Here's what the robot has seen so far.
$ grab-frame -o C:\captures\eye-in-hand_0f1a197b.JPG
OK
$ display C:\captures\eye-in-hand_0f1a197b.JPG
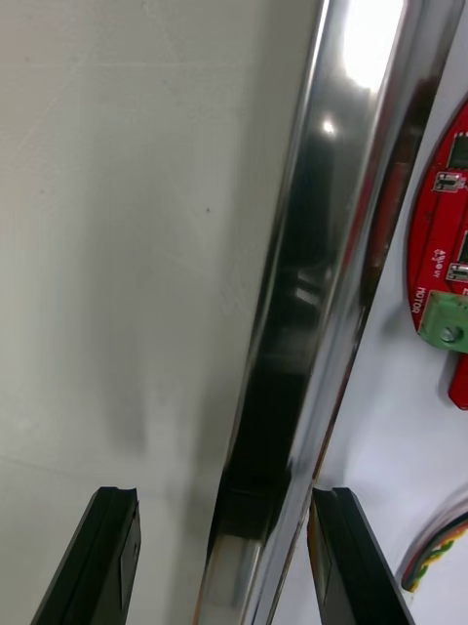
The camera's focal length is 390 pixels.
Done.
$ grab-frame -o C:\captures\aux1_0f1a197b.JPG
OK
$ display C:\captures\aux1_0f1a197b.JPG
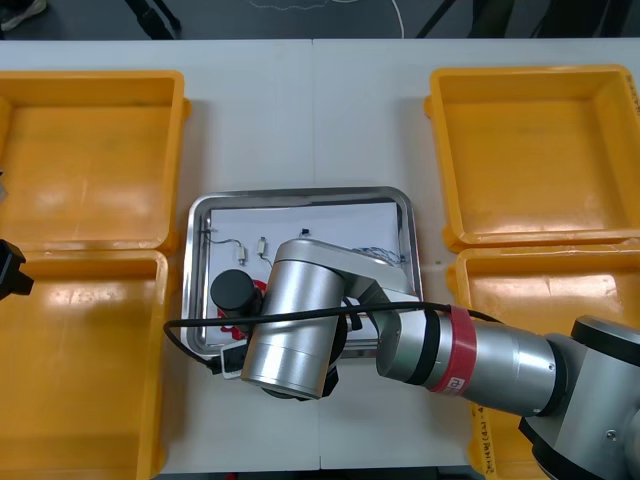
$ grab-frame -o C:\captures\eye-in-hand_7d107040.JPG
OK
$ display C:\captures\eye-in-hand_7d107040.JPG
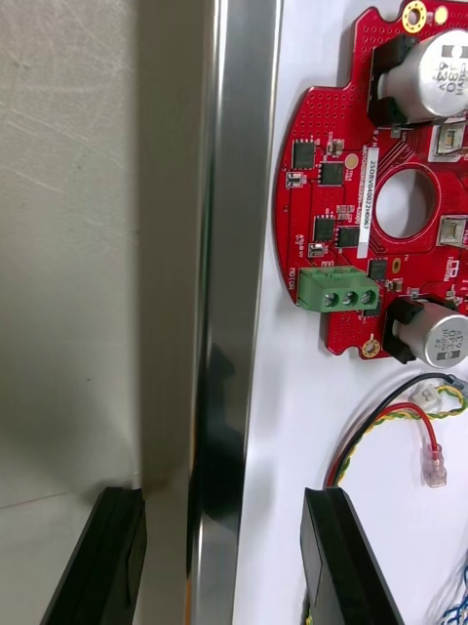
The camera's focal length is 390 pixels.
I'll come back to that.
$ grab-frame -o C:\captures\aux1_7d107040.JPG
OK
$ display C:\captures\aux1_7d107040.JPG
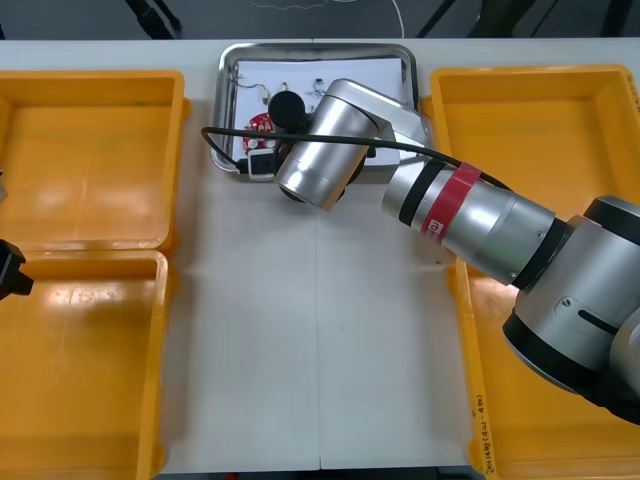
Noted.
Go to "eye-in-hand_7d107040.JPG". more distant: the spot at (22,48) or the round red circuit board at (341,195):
round red circuit board at (341,195)
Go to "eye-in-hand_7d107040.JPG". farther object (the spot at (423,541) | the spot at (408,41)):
spot at (423,541)
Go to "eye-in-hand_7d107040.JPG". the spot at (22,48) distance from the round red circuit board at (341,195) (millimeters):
81
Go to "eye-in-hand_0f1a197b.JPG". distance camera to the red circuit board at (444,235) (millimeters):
79
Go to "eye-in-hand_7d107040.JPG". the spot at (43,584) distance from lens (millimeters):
105
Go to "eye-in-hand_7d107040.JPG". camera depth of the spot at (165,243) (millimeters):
90
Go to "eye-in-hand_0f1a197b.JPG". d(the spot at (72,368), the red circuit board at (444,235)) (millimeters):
98
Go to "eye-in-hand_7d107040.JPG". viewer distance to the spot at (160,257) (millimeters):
91
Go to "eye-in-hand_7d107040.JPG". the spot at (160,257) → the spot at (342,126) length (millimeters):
60
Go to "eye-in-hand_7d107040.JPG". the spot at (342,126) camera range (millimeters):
102
